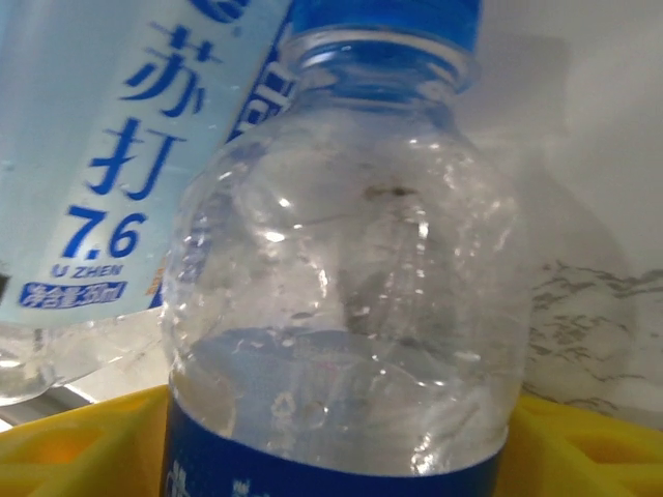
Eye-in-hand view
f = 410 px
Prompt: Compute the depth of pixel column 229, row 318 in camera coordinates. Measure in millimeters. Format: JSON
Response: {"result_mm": 68}

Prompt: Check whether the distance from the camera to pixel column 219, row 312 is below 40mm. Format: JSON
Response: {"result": false}

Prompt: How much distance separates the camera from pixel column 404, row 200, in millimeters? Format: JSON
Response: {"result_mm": 80}

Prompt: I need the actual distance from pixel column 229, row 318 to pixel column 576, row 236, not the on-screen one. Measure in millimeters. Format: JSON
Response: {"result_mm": 70}

